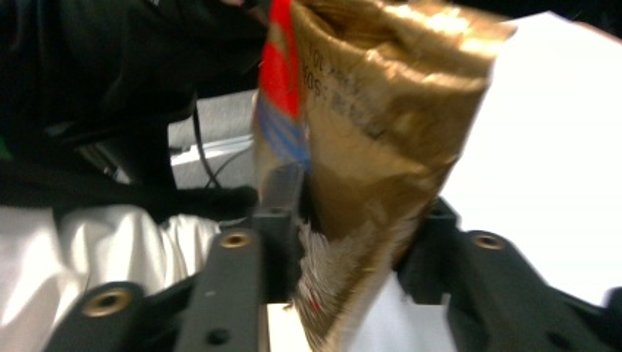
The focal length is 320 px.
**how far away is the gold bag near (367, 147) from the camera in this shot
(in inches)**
2.8 inches

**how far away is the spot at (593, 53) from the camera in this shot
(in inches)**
17.9 inches

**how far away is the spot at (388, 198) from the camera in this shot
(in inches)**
2.9 inches

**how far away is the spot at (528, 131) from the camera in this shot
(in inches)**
14.7 inches

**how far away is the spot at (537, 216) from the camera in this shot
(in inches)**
11.6 inches

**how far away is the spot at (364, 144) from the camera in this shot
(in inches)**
2.8 inches

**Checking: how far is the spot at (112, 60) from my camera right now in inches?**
13.2 inches

